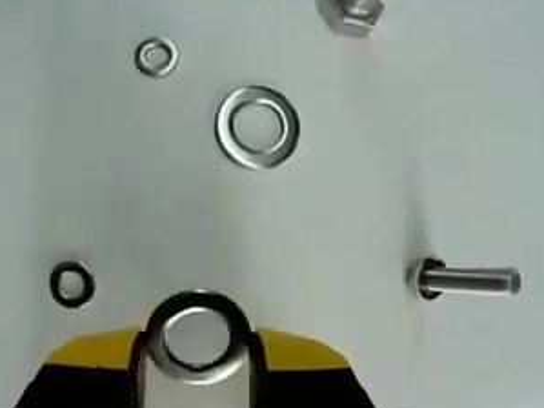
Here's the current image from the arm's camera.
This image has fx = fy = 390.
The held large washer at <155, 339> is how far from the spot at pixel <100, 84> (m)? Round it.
About 0.11 m, straight-line.

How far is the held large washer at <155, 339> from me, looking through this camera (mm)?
123 mm from the camera.

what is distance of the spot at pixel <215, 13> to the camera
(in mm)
Approximately 160 mm.

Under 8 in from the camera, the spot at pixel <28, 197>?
Yep

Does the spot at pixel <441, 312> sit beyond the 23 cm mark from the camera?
Nope

